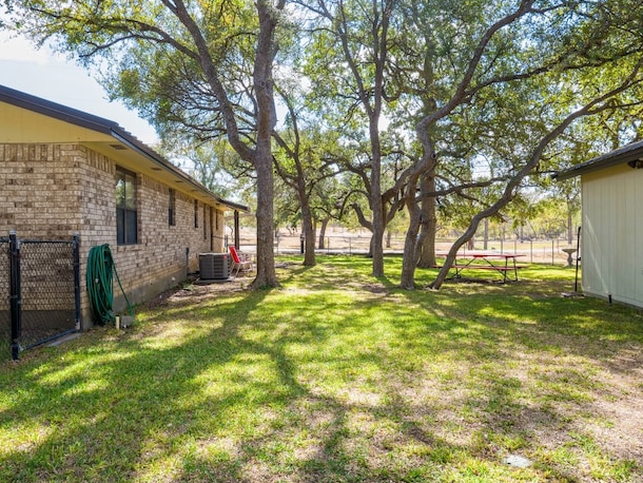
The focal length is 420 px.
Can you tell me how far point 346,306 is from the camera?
840 centimetres

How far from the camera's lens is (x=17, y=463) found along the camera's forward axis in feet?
8.42

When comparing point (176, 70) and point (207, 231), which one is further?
point (207, 231)

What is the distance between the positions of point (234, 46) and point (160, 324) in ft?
33.5

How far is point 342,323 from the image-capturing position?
6738mm

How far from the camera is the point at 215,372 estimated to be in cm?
422

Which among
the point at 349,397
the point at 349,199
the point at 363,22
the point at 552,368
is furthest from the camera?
the point at 349,199

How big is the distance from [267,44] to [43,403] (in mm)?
9232

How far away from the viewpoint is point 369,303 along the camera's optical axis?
8826 millimetres

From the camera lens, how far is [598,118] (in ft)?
46.8

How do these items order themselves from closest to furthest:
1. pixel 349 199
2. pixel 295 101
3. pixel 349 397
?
pixel 349 397
pixel 295 101
pixel 349 199

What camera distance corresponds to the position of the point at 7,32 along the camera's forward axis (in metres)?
9.22

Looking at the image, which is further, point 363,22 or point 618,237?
point 363,22

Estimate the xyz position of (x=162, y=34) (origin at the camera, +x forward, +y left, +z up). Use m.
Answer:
(10.29, 3.83, 5.00)

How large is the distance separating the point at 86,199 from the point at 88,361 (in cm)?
271

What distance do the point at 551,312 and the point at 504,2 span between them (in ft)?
23.6

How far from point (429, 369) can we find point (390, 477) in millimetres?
2062

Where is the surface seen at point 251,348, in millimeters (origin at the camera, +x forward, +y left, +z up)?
(5178, 855, -1307)

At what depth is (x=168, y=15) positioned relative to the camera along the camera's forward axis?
12.8 meters

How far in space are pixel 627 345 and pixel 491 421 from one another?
11.2 feet

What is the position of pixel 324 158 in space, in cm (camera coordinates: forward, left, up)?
(1920, -12, 375)

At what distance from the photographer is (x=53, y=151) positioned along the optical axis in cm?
612
